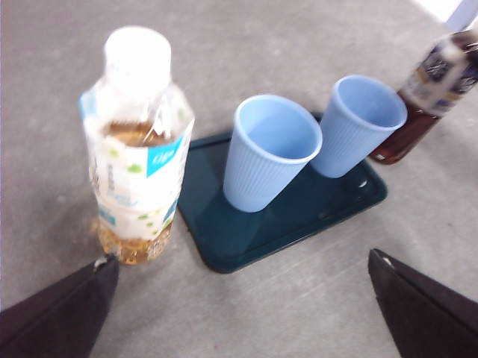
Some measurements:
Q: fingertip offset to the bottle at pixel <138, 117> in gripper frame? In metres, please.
It's 0.057 m to the left, 0.039 m up and 0.076 m forward.
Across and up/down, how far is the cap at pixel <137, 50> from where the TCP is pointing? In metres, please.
Go 0.052 m to the left and 0.072 m up.
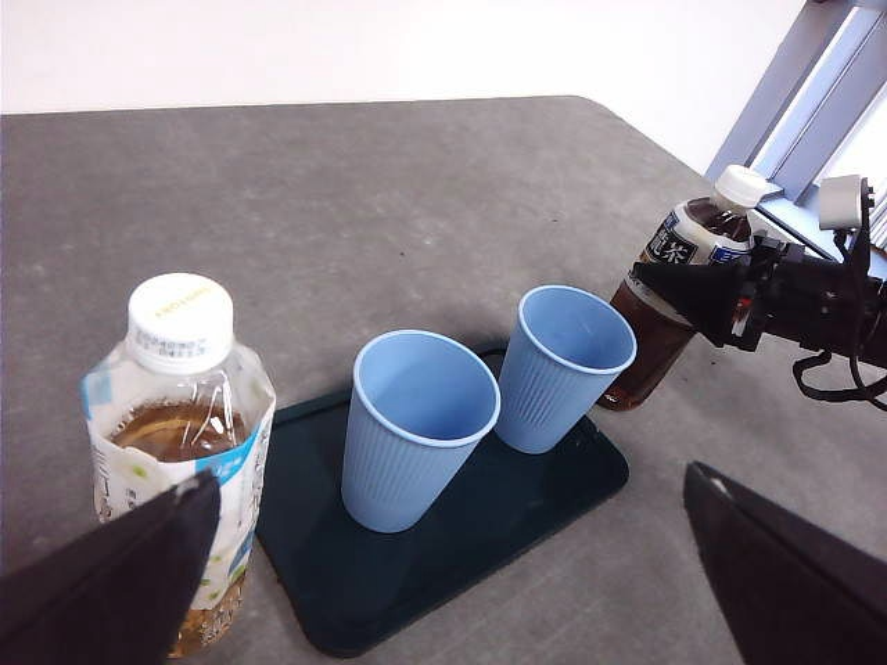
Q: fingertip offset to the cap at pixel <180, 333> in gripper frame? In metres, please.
It's 0.083 m to the left, 0.005 m up and 0.072 m forward.
